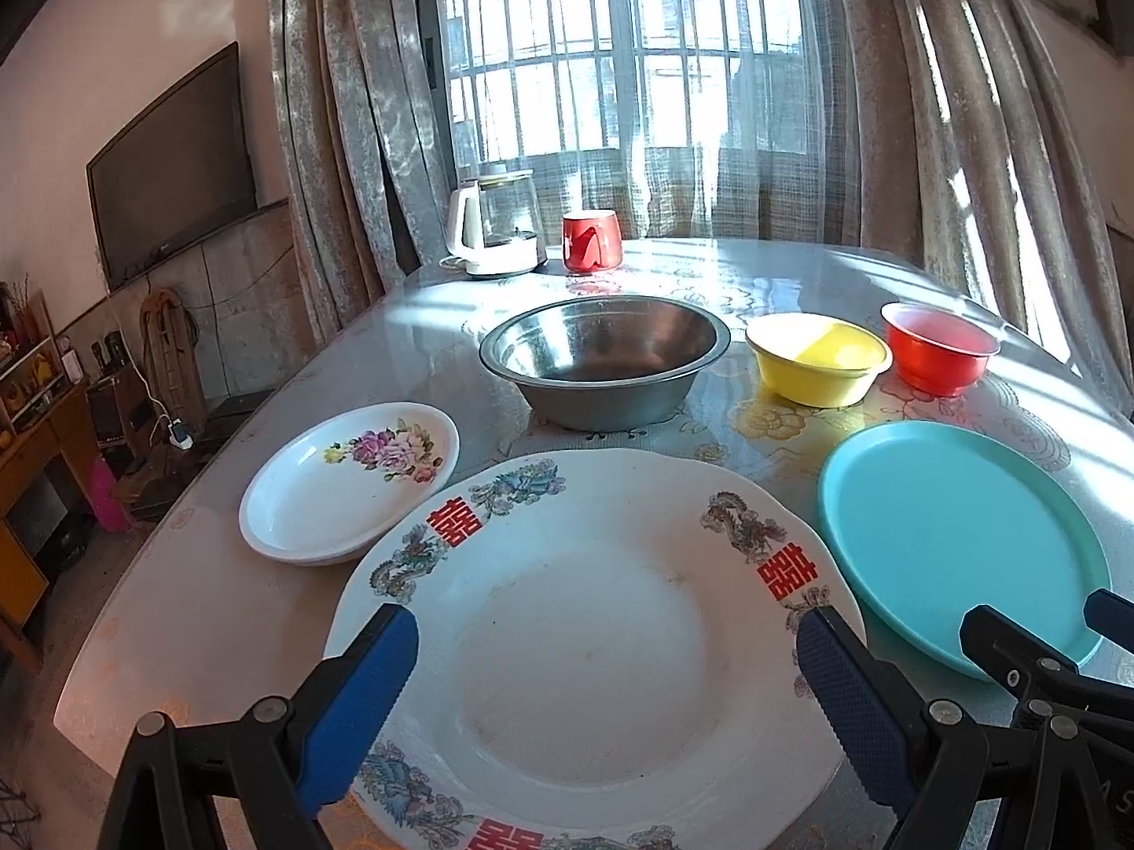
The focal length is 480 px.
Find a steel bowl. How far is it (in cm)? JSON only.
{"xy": [594, 360], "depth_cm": 39.3}
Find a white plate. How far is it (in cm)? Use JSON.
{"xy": [607, 726], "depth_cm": 15.8}
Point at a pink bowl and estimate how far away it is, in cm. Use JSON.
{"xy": [944, 353], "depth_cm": 30.7}
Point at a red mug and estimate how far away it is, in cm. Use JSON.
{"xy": [590, 233], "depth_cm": 62.7}
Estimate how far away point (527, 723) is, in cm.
16.0
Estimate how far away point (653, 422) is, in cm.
32.4
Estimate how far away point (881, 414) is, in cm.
32.6
